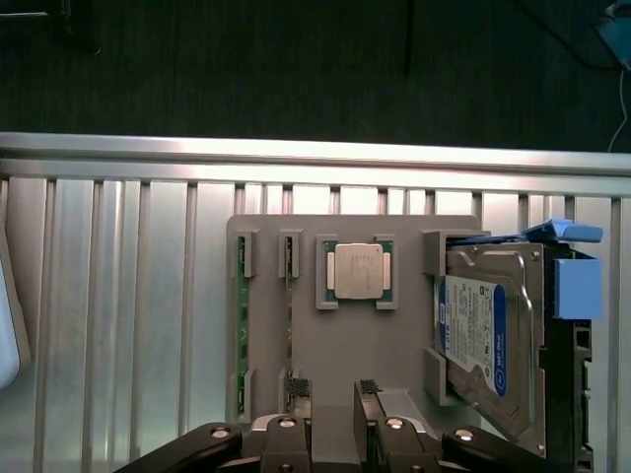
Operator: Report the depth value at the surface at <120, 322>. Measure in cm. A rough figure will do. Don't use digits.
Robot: thirty-two centimetres
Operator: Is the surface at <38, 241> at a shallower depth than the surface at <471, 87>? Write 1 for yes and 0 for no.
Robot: 1
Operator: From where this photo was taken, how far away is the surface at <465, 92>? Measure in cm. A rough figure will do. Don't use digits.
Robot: one hundred eighteen centimetres
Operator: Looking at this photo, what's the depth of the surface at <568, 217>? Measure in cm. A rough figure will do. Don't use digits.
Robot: thirty-three centimetres
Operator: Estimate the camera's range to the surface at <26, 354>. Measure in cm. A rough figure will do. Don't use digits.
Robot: twenty-nine centimetres
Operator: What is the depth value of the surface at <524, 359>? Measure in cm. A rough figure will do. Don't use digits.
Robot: eighteen centimetres
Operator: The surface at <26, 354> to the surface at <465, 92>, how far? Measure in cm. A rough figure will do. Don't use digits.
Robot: one hundred twenty-four centimetres
